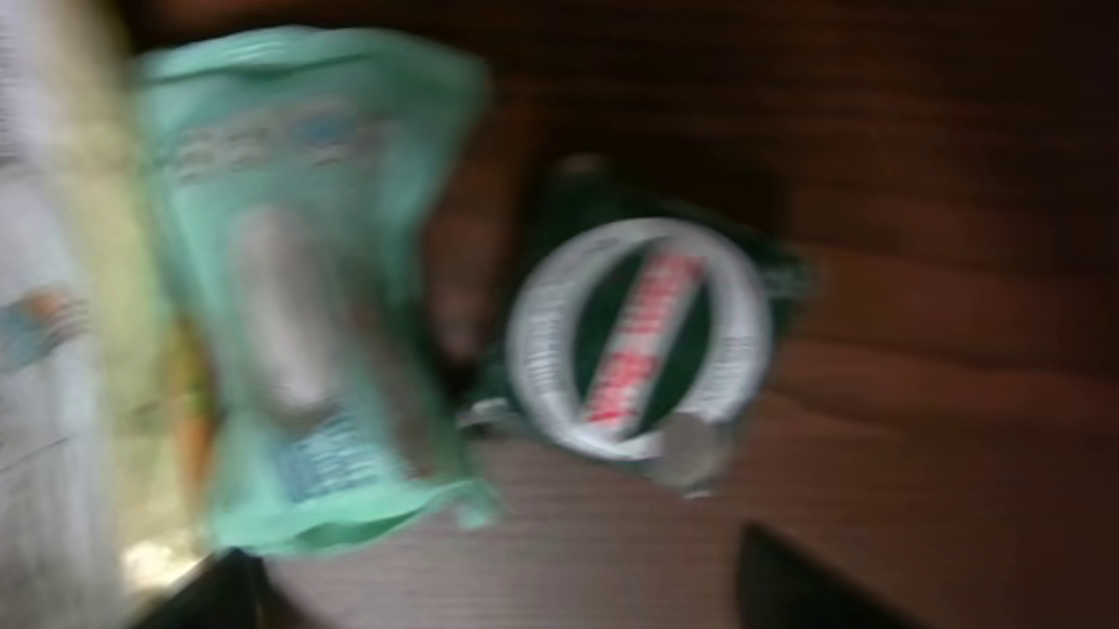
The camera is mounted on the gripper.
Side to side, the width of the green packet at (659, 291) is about 60mm.
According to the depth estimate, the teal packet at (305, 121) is 127mm from the camera.
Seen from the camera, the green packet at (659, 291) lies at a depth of 143mm.
